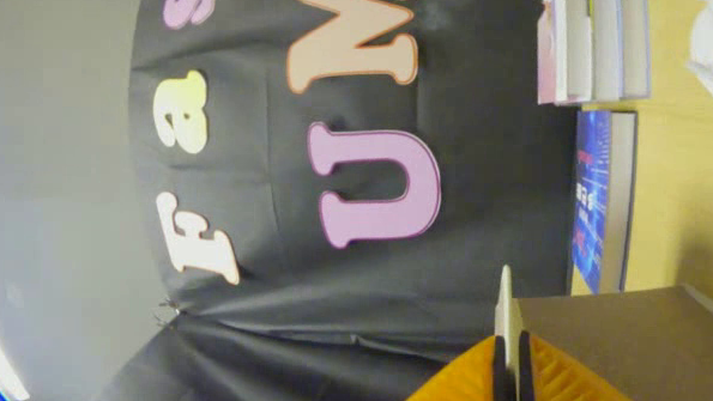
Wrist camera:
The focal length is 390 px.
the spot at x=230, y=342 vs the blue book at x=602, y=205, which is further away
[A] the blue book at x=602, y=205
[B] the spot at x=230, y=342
B

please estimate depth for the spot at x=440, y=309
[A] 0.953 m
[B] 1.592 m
A

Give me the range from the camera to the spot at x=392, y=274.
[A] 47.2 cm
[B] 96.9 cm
B

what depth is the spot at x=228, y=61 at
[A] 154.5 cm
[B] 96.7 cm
B

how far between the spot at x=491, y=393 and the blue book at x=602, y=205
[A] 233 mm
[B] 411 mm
B

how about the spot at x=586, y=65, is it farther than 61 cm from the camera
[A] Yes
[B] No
B

